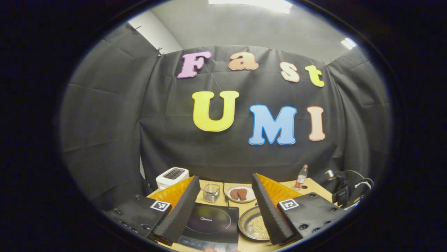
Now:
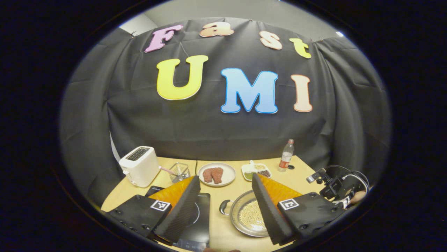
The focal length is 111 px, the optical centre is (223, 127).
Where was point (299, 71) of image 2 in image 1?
[314, 102]
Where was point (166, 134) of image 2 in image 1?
[198, 158]
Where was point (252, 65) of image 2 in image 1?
[275, 100]
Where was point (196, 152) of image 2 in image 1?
[225, 175]
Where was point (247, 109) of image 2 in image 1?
[270, 141]
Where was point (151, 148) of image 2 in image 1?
[186, 170]
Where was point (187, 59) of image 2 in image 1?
[220, 94]
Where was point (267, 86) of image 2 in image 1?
[287, 121]
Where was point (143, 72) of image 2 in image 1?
[178, 100]
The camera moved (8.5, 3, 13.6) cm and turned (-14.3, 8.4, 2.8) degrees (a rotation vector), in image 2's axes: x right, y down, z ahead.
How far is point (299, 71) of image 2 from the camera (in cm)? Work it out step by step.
Same point in image 1: (314, 102)
Lens distortion: too large to triangulate
Estimated depth: about 64.2 cm
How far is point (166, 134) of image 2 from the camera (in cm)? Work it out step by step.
Same point in image 1: (198, 158)
Lens distortion: too large to triangulate
Estimated depth: about 69.9 cm
